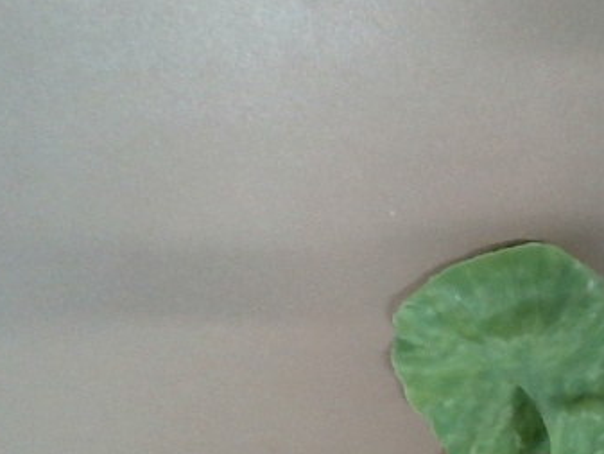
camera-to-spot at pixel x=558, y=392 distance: 28cm.
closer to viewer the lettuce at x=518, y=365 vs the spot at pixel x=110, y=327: The lettuce at x=518, y=365.
